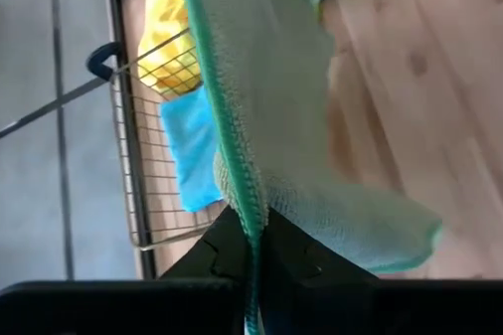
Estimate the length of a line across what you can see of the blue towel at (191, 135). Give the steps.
Real size ≈ 19.6 cm
Edge pixels: (182, 96), (207, 203)
Apparent size = √((207 − 182)² + (203 − 96)²) = 110 px
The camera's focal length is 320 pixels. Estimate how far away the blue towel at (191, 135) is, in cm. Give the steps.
Depth = focal length × real size ÷ apparent size = 320 × 19.6 ÷ 110 = 57.0 cm
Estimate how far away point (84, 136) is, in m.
2.029
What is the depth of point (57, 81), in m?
2.267
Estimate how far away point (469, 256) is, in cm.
36.6
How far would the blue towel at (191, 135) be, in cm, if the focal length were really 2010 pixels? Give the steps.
Depth = focal length × real size ÷ apparent size = 2010 × 19.6 ÷ 110 = 358.1 cm
